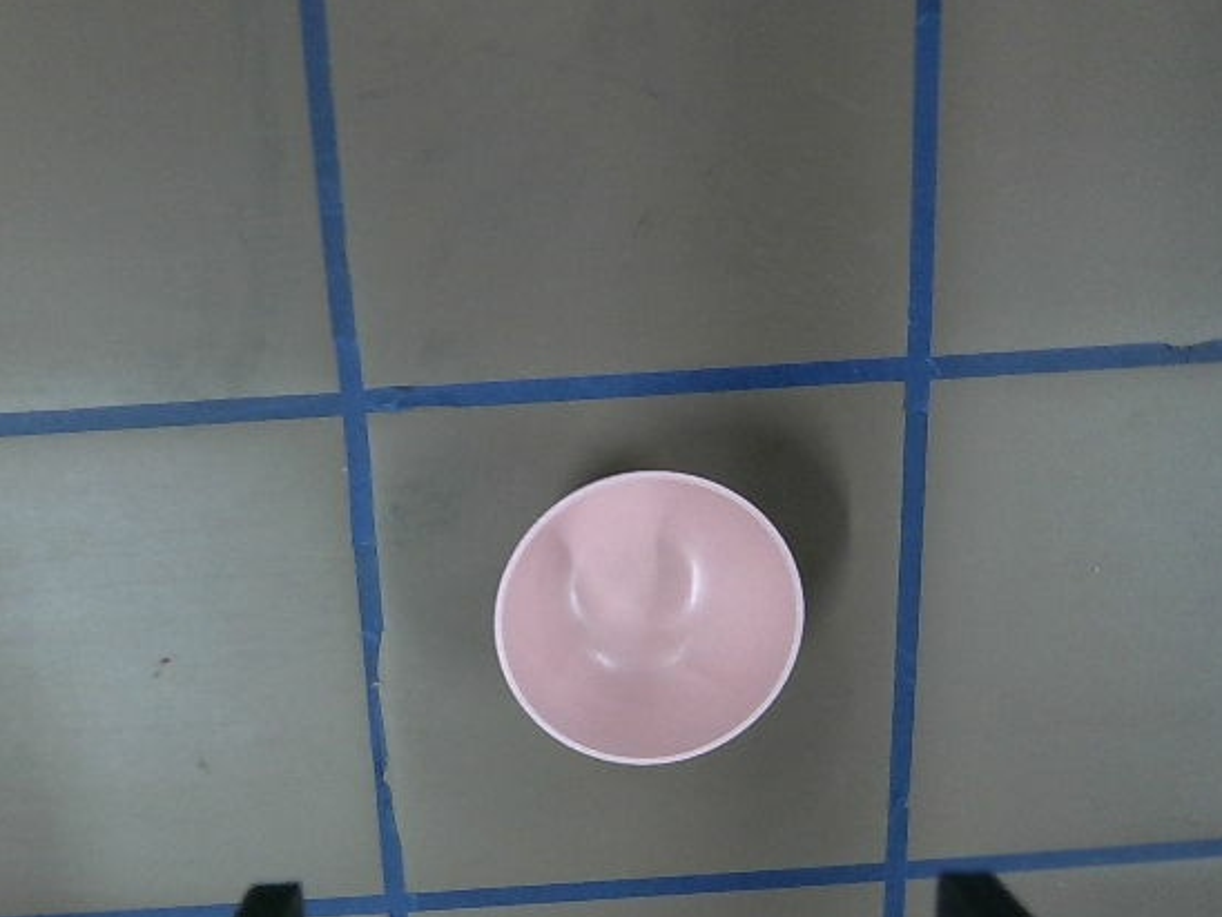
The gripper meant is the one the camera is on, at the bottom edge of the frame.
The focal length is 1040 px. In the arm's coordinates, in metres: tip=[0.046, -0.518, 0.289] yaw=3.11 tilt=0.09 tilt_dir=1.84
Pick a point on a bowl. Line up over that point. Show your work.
Bowl: at (647, 619)
Where the gripper would land: (554, 543)
Error right in the picture ≈ 0.040 m
Error up in the picture ≈ -0.036 m
Picture right, in the arm's axes = (cos(yaw), sin(yaw)) = (cos(3.11), sin(3.11)) = (-1.000, 0.032)
Picture up, in the arm's axes = (-sin(yaw), cos(yaw)) = (-0.032, -1.000)
Move = error right × picture right + error up × picture up = 0.040 × (-1.000, 0.032) + (-0.036) × (-0.032, -1.000) = (-0.039, 0.037) m
Target = tip + move = (0.046, -0.518) + (-0.039, 0.037) = (0.007, -0.481) m
Distance to move = √((-0.039)² + 0.037²) = 0.054 m
Lined up to begin with (within 0.02 m)? 0.054 ≥ 0.02, so no
